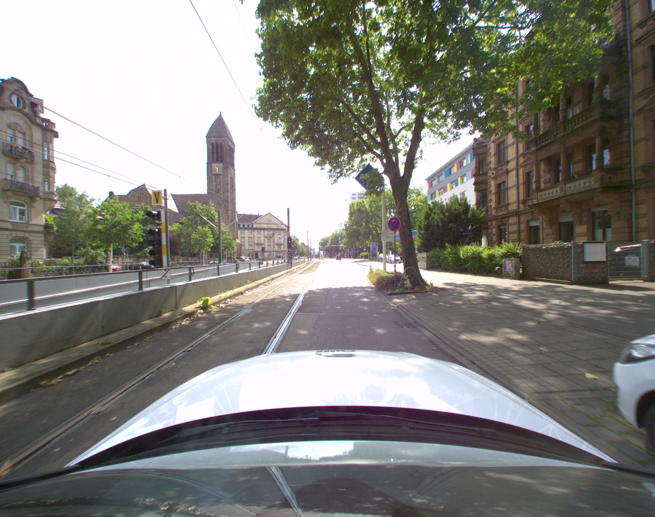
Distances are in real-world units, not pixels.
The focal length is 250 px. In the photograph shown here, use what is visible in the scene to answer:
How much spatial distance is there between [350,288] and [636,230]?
1467cm

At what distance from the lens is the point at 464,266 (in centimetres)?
1680

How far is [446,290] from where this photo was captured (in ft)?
30.5

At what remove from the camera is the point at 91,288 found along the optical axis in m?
12.4

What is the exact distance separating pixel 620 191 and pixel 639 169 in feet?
3.62

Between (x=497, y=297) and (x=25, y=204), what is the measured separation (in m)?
41.6

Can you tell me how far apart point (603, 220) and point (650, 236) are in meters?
6.08

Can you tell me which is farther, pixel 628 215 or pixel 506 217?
pixel 506 217

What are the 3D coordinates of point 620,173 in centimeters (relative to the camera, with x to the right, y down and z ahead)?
(1490, -429, 1267)

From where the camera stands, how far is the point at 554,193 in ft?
50.1

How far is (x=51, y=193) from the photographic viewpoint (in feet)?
90.3

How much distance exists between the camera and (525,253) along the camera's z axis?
40.0 feet

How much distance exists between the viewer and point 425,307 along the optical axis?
697 centimetres

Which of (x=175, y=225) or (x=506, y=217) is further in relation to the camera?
(x=175, y=225)

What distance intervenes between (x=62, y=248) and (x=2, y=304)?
52447 mm

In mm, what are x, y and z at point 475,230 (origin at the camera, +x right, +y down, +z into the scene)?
(11728, -2159, 20062)

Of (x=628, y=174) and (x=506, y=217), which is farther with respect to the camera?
(x=506, y=217)

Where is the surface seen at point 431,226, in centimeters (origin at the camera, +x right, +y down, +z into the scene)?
(899, -277, 2208)

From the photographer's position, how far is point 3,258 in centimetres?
2346

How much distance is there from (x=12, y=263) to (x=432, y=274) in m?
39.1

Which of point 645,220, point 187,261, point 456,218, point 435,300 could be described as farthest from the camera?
point 187,261

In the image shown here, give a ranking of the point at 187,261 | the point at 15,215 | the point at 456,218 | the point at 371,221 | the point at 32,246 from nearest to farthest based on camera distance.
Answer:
the point at 456,218 → the point at 32,246 → the point at 15,215 → the point at 187,261 → the point at 371,221

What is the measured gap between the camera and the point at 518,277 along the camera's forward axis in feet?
40.2
